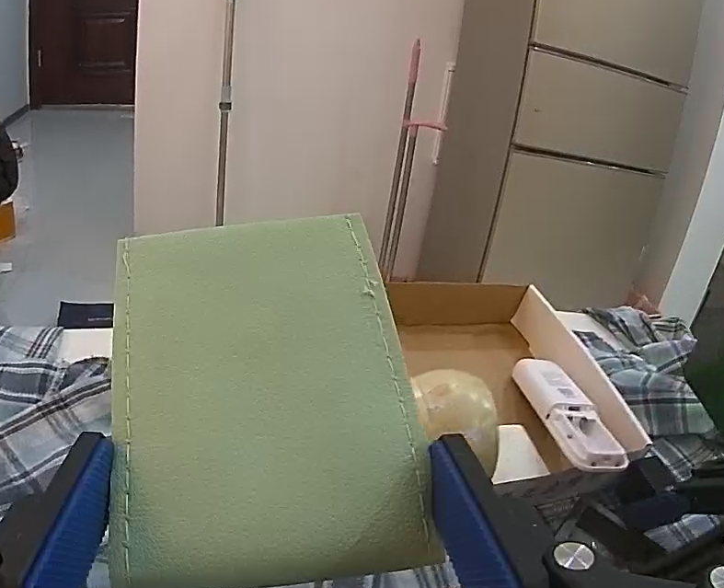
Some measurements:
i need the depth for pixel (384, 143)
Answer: 66.7in.
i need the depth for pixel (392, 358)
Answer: 5.0in.
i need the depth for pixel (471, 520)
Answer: 3.5in.
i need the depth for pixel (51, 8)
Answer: 127.5in.
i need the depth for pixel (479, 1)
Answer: 55.9in.
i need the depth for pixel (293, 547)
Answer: 3.9in.
